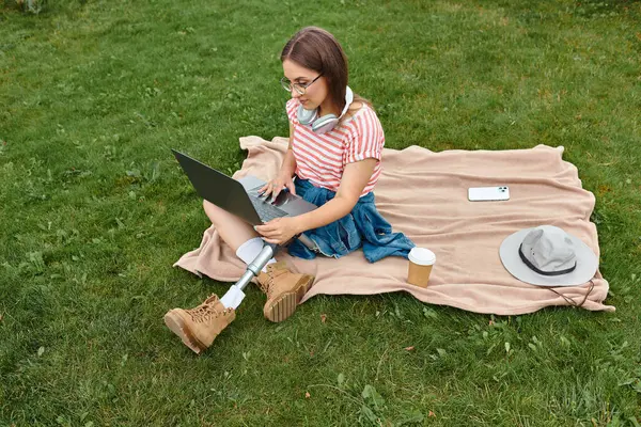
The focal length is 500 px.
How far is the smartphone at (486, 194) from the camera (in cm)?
409.8
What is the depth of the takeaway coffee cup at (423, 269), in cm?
313.3
